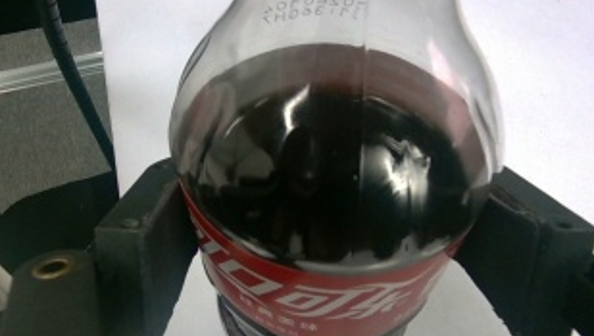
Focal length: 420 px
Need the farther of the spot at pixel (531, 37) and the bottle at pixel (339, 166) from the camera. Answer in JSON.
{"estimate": "spot at pixel (531, 37)"}

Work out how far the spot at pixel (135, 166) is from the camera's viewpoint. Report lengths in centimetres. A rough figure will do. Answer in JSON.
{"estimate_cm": 25}

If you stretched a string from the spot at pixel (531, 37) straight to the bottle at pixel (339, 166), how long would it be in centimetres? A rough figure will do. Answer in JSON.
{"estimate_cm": 32}

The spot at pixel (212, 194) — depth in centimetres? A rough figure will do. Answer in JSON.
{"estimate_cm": 7}

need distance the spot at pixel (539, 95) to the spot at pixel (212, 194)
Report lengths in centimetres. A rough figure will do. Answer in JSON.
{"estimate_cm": 28}

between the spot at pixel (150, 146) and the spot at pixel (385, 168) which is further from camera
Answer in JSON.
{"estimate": "spot at pixel (150, 146)"}

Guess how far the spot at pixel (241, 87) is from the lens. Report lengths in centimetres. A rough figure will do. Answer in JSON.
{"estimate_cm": 7}

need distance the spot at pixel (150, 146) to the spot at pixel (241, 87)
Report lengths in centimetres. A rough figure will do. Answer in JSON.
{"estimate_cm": 20}

